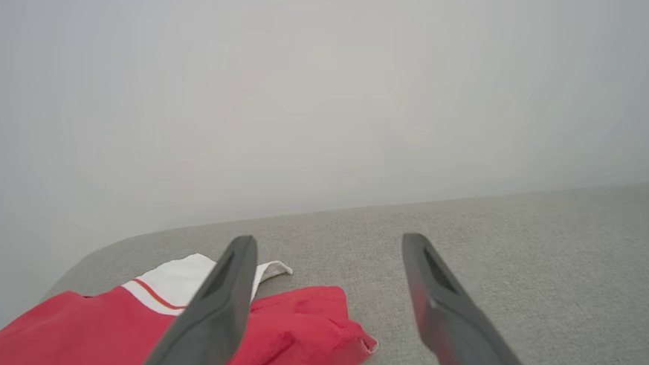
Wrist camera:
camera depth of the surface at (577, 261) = 27.7cm.
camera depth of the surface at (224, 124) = 53.0cm.
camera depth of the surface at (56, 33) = 45.1cm.
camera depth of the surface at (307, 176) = 57.5cm.
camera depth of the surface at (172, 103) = 51.1cm.
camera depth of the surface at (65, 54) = 46.5cm.
